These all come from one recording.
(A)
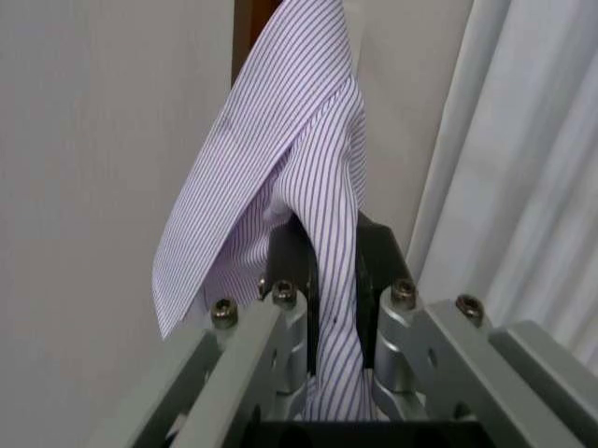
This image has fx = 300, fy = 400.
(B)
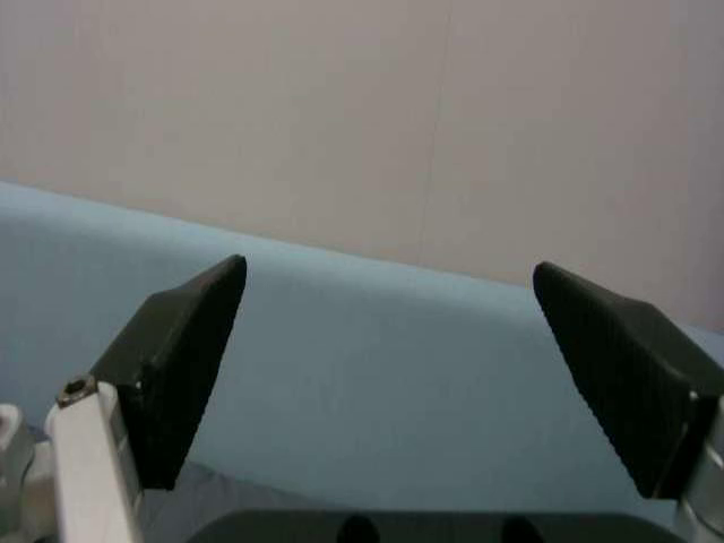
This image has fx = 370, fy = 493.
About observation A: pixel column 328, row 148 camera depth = 4.7 in
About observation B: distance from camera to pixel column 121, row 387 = 2.8 in
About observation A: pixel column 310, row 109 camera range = 4.9 in
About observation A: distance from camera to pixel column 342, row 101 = 4.9 in
